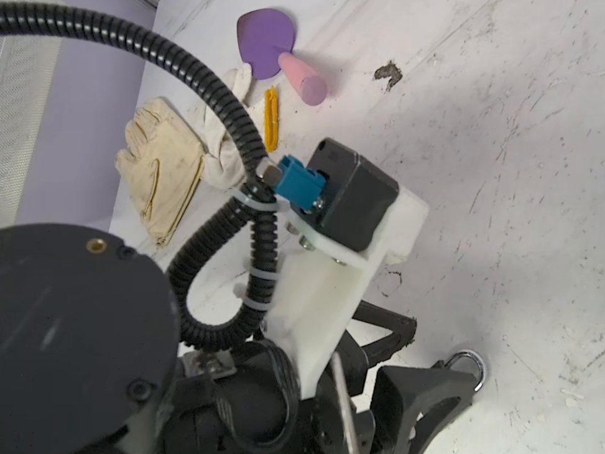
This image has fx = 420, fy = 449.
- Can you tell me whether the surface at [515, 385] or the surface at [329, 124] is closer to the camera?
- the surface at [515, 385]
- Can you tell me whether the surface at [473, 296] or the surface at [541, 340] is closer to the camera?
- the surface at [541, 340]
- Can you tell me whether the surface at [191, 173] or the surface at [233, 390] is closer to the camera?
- the surface at [233, 390]
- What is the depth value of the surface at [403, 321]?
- roughly 25.0 centimeters
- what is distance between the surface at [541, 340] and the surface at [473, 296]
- roughly 4.9 centimeters
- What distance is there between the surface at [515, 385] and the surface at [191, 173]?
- roughly 44.2 centimeters
